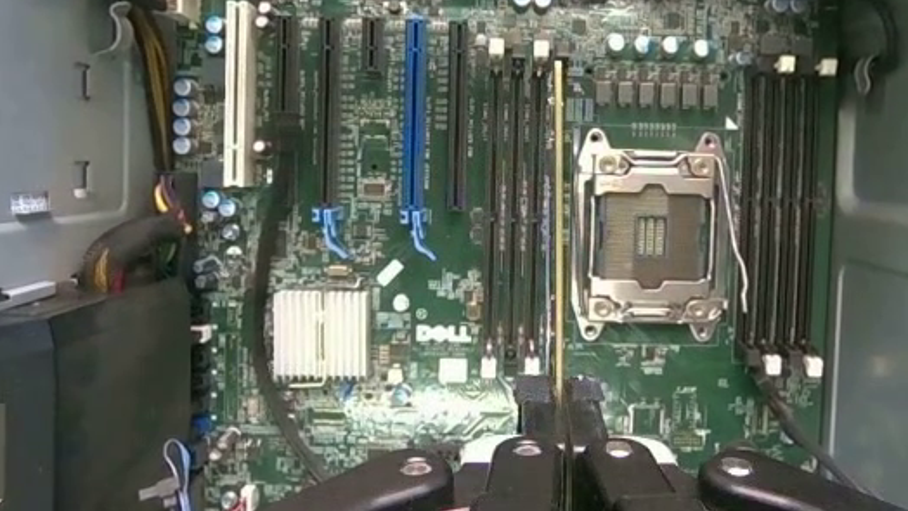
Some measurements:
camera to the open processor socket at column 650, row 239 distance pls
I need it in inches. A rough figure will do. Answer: around 13 inches
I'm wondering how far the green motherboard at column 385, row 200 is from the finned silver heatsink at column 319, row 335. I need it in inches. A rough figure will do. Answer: around 3 inches
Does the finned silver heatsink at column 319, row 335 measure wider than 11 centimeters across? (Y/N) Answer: N
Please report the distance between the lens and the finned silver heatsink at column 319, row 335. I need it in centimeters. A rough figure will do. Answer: around 33 centimeters
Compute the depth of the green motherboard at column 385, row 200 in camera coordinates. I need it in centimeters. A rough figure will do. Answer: around 33 centimeters
